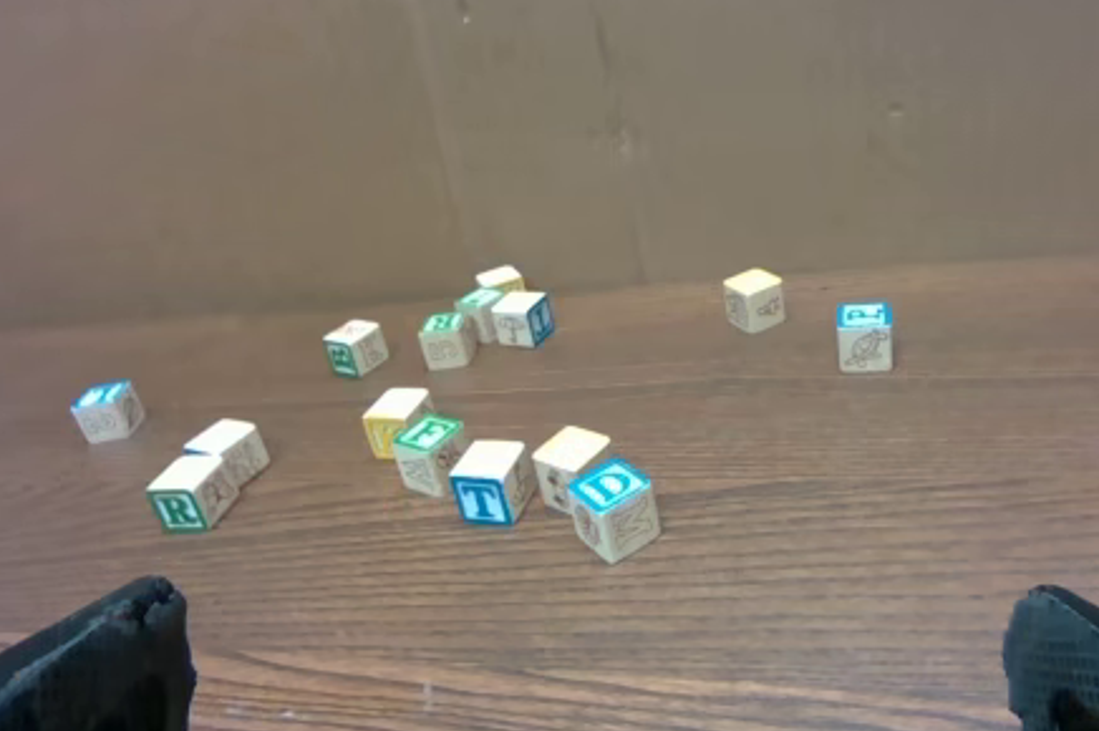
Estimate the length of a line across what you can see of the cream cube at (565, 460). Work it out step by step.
Actual span ≈ 4.0 cm
Endpoints: (542, 498), (584, 430)
Span in the image = sqrt((584 - 542)^2 + (498 - 430)^2) = 80 px
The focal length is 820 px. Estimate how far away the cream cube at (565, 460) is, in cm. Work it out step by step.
Distance from the camera = focal length * actual span / span in the image = 820 * 4.0 / 80 = 41.0 cm
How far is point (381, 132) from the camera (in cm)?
66.0
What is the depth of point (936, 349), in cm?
49.0
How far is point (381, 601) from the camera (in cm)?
37.6
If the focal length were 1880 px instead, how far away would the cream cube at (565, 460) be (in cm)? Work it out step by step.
Distance from the camera = focal length * actual span / span in the image = 1880 * 4.0 / 80 = 94.0 cm
